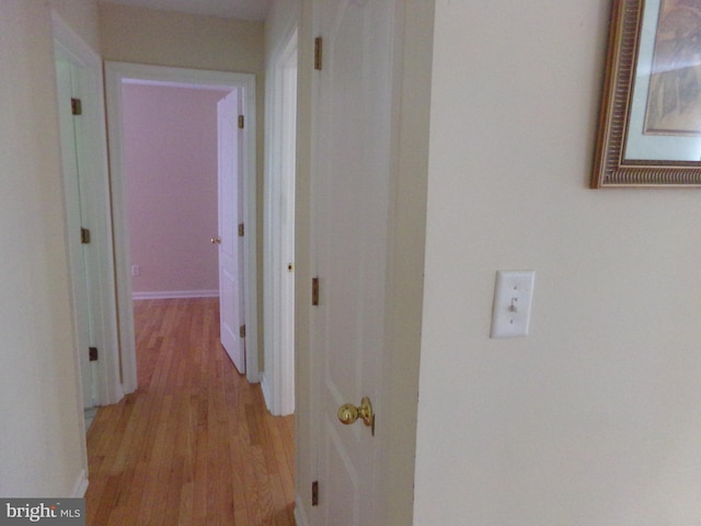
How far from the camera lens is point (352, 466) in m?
1.16

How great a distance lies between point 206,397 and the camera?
9.47 ft

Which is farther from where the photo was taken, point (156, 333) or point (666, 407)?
point (156, 333)

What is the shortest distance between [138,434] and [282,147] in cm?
176

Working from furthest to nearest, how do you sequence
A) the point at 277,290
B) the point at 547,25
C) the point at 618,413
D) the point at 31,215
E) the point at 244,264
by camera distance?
1. the point at 244,264
2. the point at 277,290
3. the point at 31,215
4. the point at 618,413
5. the point at 547,25

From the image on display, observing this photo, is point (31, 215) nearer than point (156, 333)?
Yes

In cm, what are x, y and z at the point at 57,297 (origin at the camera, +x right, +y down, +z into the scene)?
(-115, 14, 174)

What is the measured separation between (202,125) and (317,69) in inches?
160

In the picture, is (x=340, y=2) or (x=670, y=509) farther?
(x=340, y=2)

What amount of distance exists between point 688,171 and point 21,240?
1764 millimetres

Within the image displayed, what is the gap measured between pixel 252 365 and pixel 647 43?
2855 millimetres

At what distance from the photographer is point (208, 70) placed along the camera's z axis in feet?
8.95

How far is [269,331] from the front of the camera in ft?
8.73

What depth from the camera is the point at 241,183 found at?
293cm

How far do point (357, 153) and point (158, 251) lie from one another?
4.64 metres

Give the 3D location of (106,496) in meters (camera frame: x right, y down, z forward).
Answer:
(-1.08, 1.04, 1.97)

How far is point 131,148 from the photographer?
4840 mm

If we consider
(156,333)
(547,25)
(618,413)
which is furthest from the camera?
(156,333)

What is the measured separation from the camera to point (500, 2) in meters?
0.66

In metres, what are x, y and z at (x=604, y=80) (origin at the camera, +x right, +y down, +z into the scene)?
(0.40, -0.29, 0.71)

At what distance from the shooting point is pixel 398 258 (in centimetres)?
80

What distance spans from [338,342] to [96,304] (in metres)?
2.04

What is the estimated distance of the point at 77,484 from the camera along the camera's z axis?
6.29ft
